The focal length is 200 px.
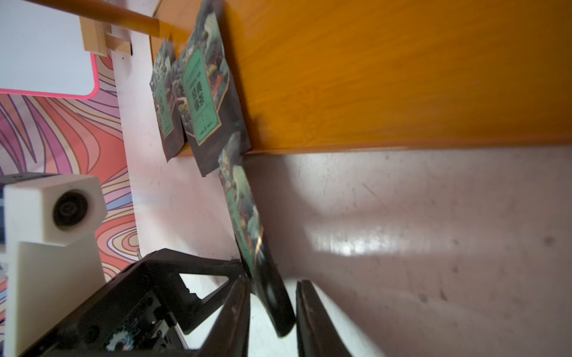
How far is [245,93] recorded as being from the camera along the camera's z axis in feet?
0.362

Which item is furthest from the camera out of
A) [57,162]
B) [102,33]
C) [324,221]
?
[57,162]

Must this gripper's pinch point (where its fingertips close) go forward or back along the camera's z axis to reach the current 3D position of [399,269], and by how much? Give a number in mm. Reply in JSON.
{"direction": "back", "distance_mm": 23}

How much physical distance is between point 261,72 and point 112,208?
679mm

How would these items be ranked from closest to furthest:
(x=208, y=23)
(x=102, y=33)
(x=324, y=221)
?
1. (x=324, y=221)
2. (x=208, y=23)
3. (x=102, y=33)

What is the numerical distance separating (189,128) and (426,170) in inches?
5.93

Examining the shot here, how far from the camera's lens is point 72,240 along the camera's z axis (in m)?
0.109

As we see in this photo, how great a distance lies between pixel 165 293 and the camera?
154 mm

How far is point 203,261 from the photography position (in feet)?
0.489

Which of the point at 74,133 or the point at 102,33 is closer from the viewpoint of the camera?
the point at 102,33

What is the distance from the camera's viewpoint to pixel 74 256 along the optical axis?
0.402 ft

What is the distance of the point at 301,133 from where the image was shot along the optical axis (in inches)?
3.33

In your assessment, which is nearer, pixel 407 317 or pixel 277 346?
pixel 407 317

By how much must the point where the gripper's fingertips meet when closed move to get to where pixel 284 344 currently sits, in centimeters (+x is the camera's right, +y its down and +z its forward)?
(0.5, 4.8, 3.2)

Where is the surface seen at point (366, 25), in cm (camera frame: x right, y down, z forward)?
(2.8, -4.3, 6.1)

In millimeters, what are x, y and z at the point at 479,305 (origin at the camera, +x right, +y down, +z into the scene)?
(59, 34, 58)

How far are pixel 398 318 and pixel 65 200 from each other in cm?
16.8

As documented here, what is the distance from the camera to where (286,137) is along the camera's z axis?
0.301 ft

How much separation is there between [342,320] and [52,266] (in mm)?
157

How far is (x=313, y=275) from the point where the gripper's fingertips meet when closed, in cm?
2.1

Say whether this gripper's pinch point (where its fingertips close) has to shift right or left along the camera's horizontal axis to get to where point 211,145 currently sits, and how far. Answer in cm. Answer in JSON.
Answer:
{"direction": "left", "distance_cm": 4.6}

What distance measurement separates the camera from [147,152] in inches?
13.66

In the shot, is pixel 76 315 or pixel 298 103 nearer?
pixel 298 103

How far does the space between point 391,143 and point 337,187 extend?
0.099ft

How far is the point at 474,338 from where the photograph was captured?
0.195 ft

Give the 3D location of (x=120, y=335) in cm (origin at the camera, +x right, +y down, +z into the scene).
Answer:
(-10.0, 9.4, 12.9)

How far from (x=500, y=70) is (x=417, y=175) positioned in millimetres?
30
